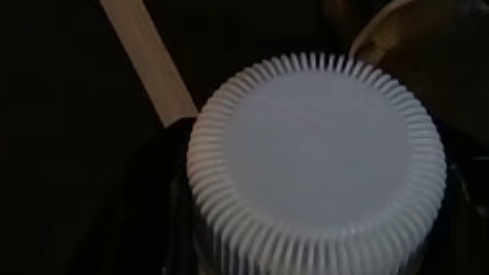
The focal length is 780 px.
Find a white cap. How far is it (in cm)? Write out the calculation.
Location: (316, 164)
Edges: (195, 127), (423, 240)
Apparent size = √((423 - 195)² + (240 - 127)²) = 254 px
Real size ≈ 2.8 cm
Depth = focal length × real size / apparent size = 780 × 2.8 / 254 = 8.6 cm
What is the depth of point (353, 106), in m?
0.091
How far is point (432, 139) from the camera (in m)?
0.088
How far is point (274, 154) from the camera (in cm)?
8.5
